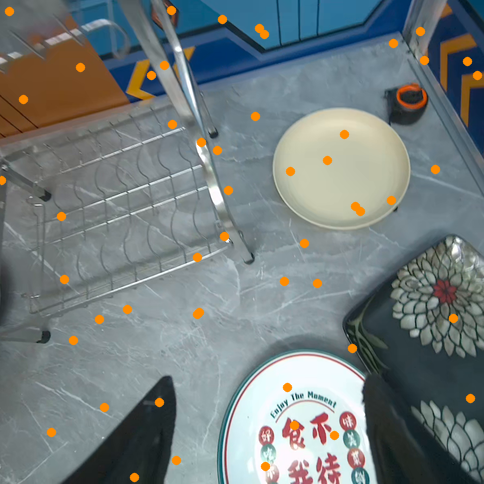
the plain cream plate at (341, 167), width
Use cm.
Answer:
20.0
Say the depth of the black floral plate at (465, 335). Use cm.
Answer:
32.1
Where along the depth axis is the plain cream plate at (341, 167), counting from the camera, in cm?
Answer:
42.3
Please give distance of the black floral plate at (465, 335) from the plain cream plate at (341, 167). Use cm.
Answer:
26.1
